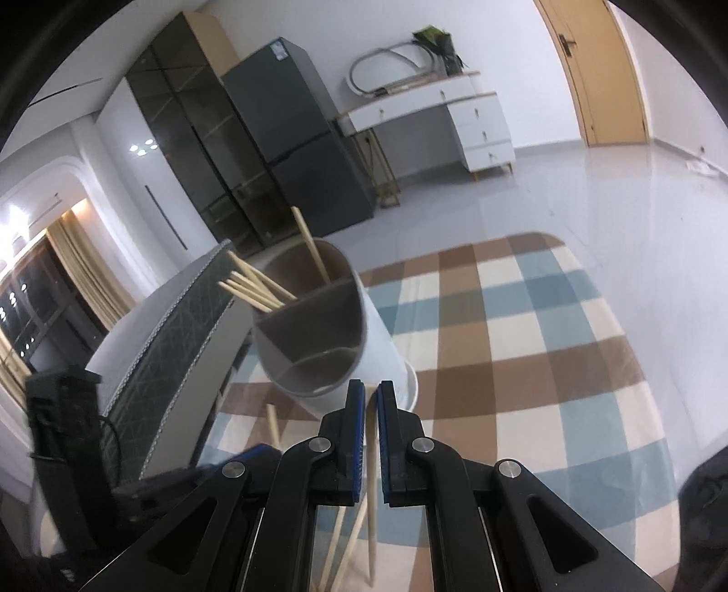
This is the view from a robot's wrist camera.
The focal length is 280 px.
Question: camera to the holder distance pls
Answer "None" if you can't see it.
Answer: 23cm

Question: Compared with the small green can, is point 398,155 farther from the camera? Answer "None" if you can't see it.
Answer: None

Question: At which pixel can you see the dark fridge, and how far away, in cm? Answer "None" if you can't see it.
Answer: 291,132, 139cm

